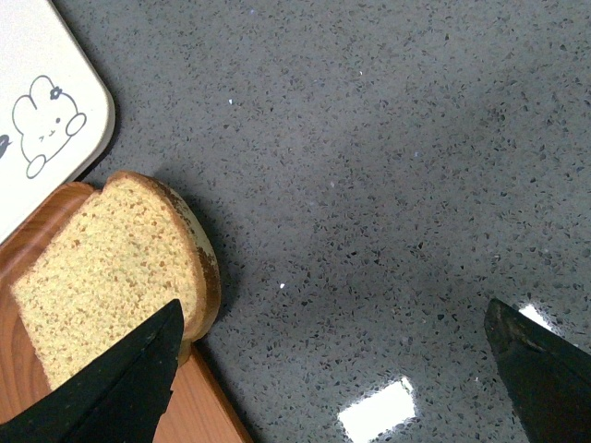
From the lens, the slice is about 19.3cm away.
Relative to the jaws, the side-to-side position of the slice is 9.4cm to the left.
The lateral correction needed for the wooden tray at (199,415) is to the left.
In image space, the end effector points at the wooden tray after moving down.
Judging by eye, the wooden tray is 20.4cm from the camera.
